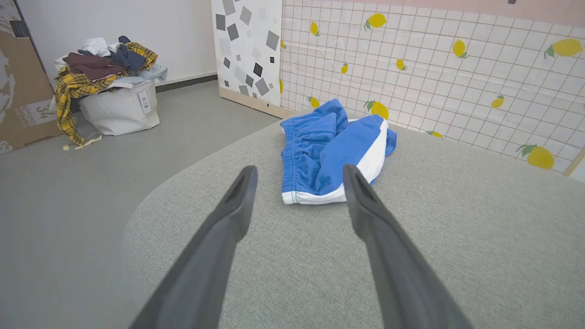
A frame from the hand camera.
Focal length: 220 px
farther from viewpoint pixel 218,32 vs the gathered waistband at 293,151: Pixel 218,32.
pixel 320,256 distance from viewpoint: 0.233 metres.
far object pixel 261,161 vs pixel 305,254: Pixel 261,161.
